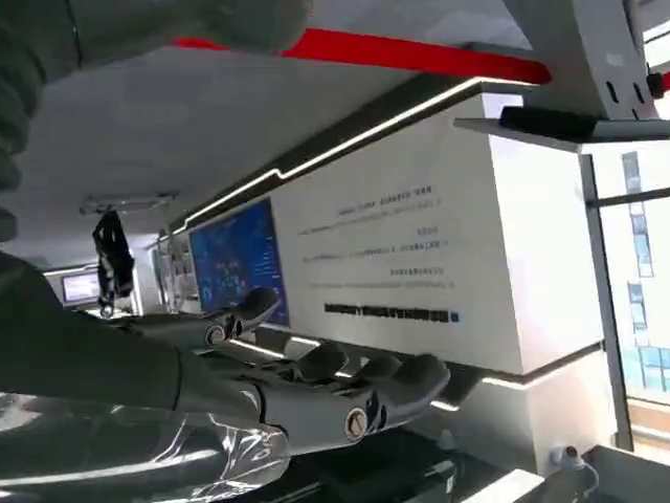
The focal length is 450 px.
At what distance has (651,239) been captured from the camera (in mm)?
3222

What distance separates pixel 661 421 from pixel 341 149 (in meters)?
3.312

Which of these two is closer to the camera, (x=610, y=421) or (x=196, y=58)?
(x=196, y=58)

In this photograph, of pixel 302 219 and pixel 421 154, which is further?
pixel 302 219

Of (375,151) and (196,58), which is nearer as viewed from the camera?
(196,58)

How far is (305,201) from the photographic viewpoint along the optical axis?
4.705m

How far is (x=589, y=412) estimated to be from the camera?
10.367ft

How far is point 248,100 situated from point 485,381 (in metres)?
2.542

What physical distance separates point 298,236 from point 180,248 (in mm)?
3430

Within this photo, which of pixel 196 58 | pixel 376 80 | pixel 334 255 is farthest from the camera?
pixel 334 255

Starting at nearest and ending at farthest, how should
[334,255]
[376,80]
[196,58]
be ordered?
[196,58] → [376,80] → [334,255]

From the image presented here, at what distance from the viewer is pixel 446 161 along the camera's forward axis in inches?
123.99

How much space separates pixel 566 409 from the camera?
3008 mm

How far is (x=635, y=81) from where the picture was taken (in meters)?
0.976

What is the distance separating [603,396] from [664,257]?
3.504 feet

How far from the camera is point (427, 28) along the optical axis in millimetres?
2521

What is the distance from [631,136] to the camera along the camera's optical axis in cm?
87.5

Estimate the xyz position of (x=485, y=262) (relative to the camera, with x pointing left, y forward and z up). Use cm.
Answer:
(-97.2, 296.4, -7.2)

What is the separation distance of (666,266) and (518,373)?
4.507 ft

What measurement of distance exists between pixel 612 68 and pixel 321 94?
2626 millimetres

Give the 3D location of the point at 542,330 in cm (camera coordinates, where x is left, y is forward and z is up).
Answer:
(-133.9, 294.4, -51.1)

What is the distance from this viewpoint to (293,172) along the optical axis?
485.8 centimetres

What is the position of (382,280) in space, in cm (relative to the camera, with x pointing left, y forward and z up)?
(-39.3, 379.9, -24.1)
